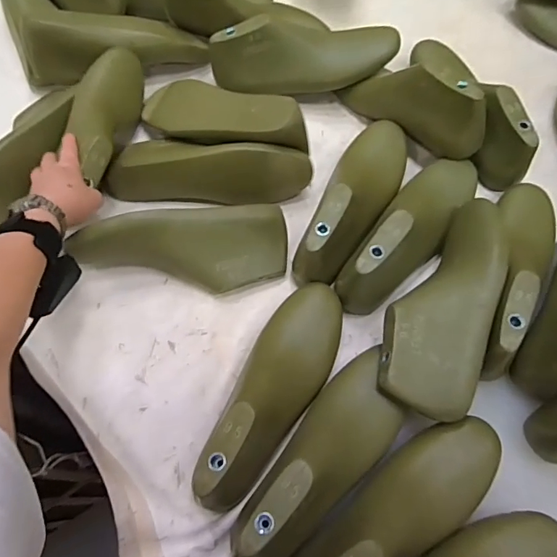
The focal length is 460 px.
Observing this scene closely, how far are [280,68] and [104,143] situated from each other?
268mm

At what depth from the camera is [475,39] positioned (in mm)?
775

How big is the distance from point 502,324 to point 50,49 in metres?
0.65

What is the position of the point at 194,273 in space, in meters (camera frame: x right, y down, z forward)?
(-0.102, -0.006, 0.548)

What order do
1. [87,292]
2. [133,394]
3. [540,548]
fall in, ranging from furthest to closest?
[87,292] → [133,394] → [540,548]

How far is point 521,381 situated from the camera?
509mm

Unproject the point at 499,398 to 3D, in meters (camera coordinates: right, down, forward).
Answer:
(0.249, 0.137, 0.522)

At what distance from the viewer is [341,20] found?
0.79 metres

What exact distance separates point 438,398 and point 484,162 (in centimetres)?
34.2

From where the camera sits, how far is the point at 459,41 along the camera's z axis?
77.9 cm

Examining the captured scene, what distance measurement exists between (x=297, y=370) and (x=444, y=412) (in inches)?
5.84

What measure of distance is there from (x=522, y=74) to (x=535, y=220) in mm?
290

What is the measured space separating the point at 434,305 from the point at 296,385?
6.45 inches

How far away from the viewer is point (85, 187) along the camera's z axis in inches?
20.01

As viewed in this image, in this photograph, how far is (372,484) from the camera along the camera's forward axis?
16.98 inches

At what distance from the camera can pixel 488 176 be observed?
62.9 centimetres

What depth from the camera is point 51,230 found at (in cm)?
42.9

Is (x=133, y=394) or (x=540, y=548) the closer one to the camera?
(x=540, y=548)

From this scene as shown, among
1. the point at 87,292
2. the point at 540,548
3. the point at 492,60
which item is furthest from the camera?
the point at 492,60

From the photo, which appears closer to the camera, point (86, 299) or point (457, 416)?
point (457, 416)

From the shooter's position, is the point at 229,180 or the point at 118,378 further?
the point at 229,180

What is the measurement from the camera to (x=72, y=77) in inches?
25.14

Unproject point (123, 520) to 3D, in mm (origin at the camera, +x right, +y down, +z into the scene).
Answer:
(-164, 256, 468)
